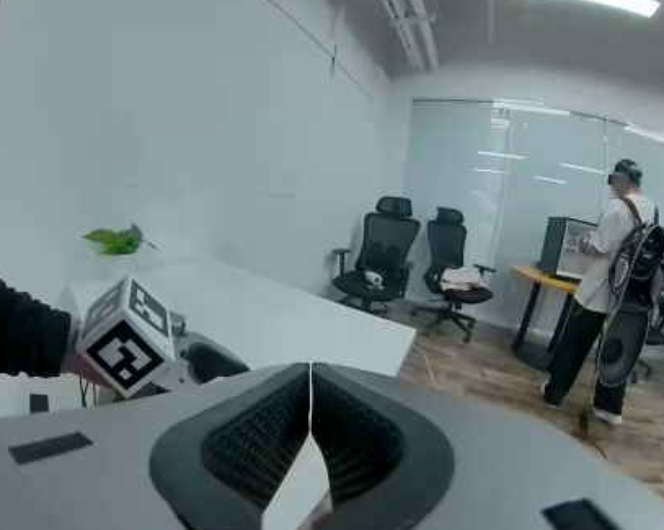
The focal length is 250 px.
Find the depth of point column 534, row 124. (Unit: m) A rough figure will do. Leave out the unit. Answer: 1.86
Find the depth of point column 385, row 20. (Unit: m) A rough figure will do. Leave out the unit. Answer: 1.96
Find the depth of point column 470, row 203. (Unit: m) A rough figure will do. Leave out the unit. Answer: 2.36
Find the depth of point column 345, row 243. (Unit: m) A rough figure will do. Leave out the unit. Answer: 2.26
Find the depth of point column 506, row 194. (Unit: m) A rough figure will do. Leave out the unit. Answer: 2.16
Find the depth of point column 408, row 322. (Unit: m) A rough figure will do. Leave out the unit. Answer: 2.37
